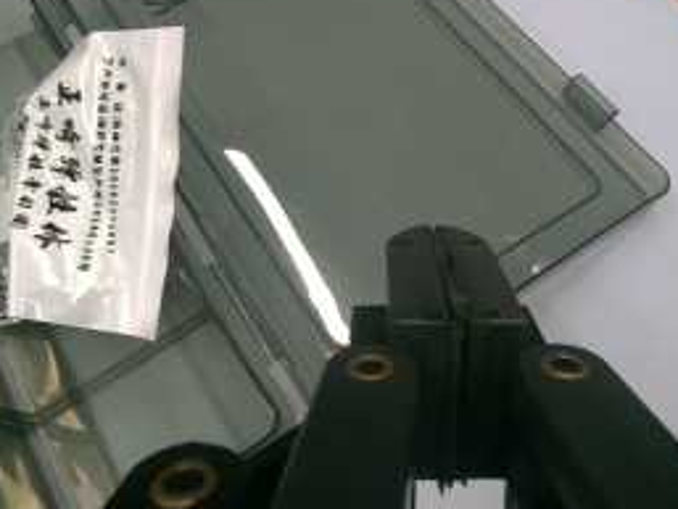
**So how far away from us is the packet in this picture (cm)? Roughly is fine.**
The packet sits about 15 cm away.

